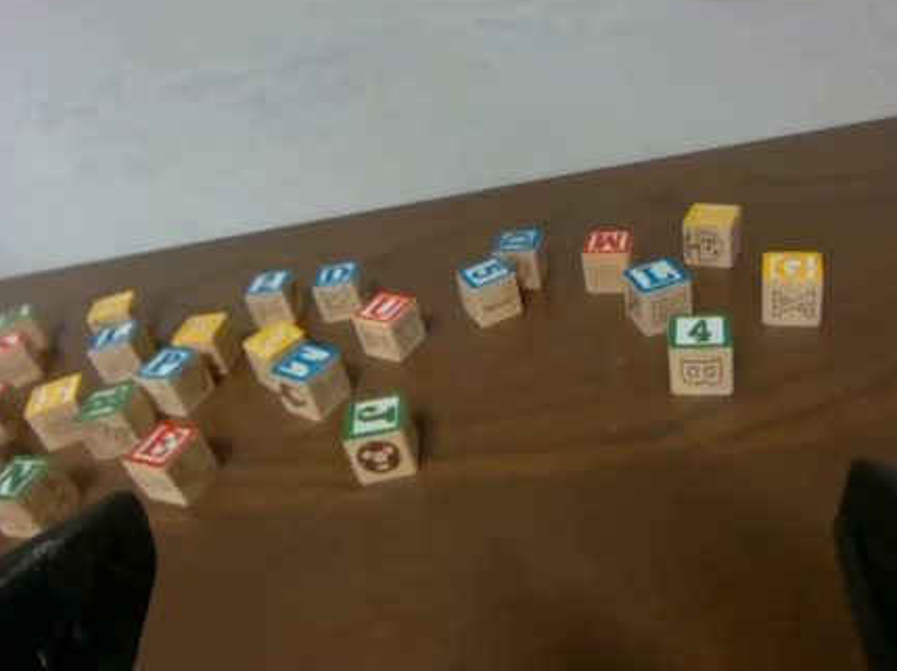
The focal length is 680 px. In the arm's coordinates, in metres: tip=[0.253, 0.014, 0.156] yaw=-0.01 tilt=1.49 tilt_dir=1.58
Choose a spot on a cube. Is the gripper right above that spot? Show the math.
Cube: at (379, 431)
Going straight down, the gripper lands: below the image
Gap right in the image ≈ -0.076 m
Gap up in the image ≈ 0.185 m
Image right, in the arm's axes = (cos(yaw), sin(yaw)) = (cos(-0.01), sin(-0.01)) = (1.000, -0.010)
Image up, in the arm's axes = (-sin(yaw), cos(yaw)) = (0.010, 1.000)
Move = gap right × image right + gap up × image up = -0.076 × (1.000, -0.010) + 0.185 × (0.010, 1.000) = (-0.074, 0.186) m
Target = tip + move = (0.253, 0.014) + (-0.074, 0.186) = (0.179, 0.200) m
Length of the move = √((-0.074)² + 0.186²) = 0.200 m
Lined up (within 0.02 m)? 0.200 ≥ 0.02, so no
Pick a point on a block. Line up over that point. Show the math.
Block: at (791, 266)
Going straight down, the gripper lands: below the image
Gap right in the image ≈ 0.148 m
Gap up in the image ≈ 0.267 m
Image right, in the arm's axes = (cos(yaw), sin(yaw)) = (cos(-0.01), sin(-0.01)) = (1.000, -0.010)
Image up, in the arm's axes = (-sin(yaw), cos(yaw)) = (0.010, 1.000)
Move = gap right × image right + gap up × image up = 0.148 × (1.000, -0.010) + 0.267 × (0.010, 1.000) = (0.151, 0.266) m
Target = tip + move = (0.253, 0.014) + (0.151, 0.266) = (0.404, 0.280) m
Length of the move = √(0.151² + 0.266²) = 0.306 m
Lined up before the move (within 0.02 m)? 0.306 ≥ 0.02, so no
